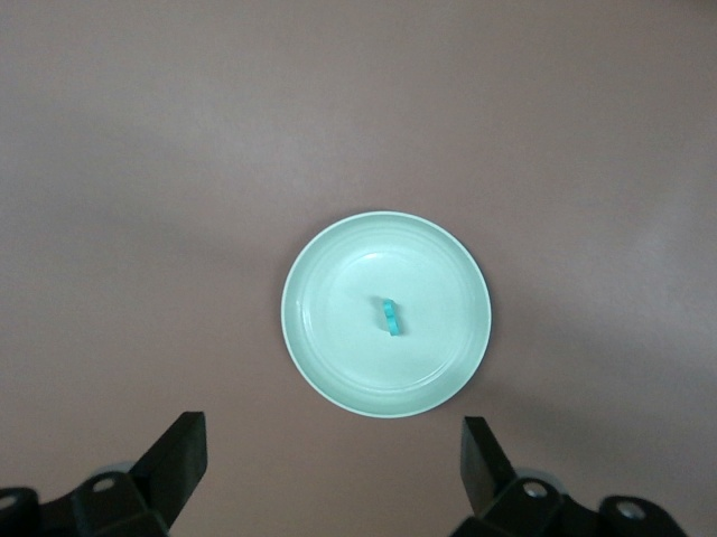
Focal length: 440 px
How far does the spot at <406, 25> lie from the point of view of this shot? about 41.6cm
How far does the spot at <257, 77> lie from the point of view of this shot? about 43.6cm
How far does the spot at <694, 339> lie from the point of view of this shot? about 41.0cm
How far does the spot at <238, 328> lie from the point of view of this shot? about 46.2cm
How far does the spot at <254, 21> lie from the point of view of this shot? about 43.2cm
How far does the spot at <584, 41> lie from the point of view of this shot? about 40.0cm
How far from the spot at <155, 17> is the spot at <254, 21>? about 10.7cm
